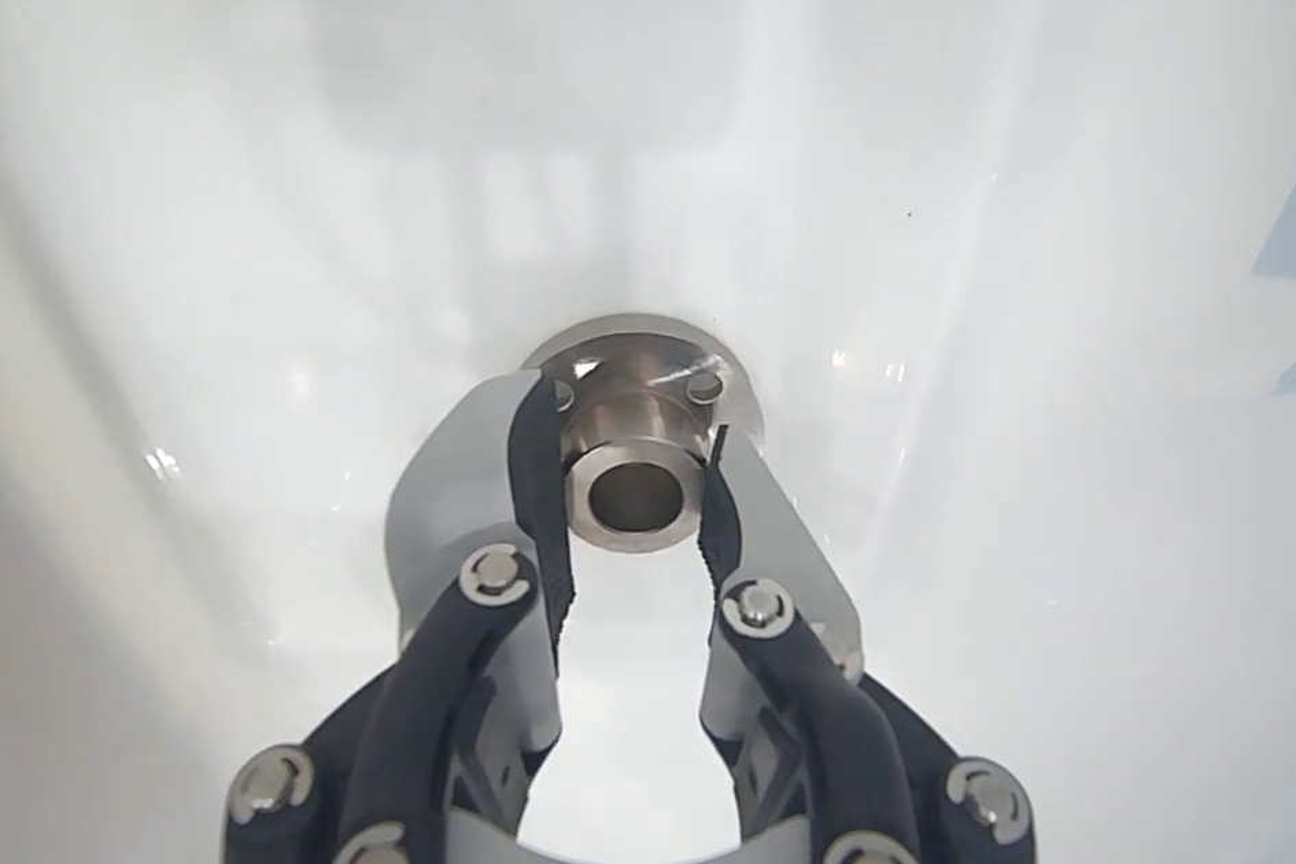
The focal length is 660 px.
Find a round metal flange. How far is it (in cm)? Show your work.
Pixel: (643, 388)
Endpoints: (620, 316), (686, 537)
Span in pixels = √((686 − 620)² + (537 − 316)²) = 231 px
Actual span ≈ 4.6 cm
Depth = focal length × actual span / span in pixels = 660 × 4.6 / 231 = 13.1 cm
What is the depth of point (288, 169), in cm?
11.0
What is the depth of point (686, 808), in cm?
25.7
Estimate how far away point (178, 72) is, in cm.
10.0
